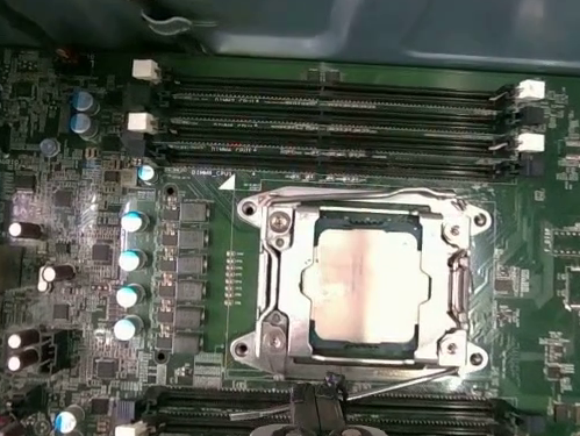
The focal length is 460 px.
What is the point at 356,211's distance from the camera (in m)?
0.185

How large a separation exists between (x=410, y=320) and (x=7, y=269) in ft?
0.519

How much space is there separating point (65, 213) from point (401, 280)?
0.451 ft

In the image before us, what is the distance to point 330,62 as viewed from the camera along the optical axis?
0.634ft

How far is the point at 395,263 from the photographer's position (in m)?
0.181

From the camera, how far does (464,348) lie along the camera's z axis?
18.2 cm

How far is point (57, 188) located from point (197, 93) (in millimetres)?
69

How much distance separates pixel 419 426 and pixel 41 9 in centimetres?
20.8

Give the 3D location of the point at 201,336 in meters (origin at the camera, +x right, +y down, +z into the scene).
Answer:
(-0.035, 0.047, 0.183)

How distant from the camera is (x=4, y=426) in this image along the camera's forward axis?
6.78 inches

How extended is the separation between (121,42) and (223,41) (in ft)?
0.135

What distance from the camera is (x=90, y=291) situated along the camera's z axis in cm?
18.4

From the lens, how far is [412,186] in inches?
7.44

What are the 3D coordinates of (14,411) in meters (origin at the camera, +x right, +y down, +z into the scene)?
(-0.099, 0.069, 0.162)

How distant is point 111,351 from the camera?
182mm

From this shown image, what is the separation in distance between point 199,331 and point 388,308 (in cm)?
7.5

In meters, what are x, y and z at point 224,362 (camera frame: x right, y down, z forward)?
(-0.026, 0.058, 0.183)

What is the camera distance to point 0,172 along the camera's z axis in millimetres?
186
